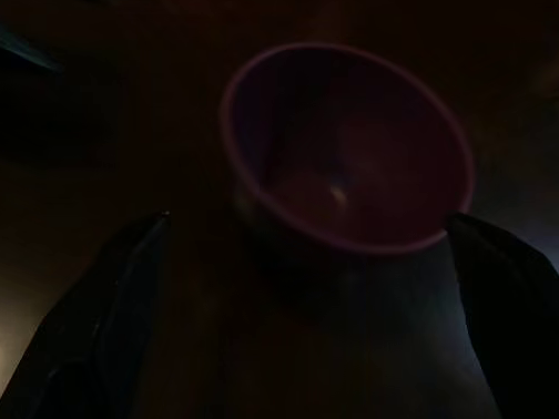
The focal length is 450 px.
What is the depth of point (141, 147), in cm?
23.0
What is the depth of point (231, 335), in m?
0.188
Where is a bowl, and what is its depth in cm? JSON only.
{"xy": [349, 156], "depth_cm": 23.8}
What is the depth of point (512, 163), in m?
0.299
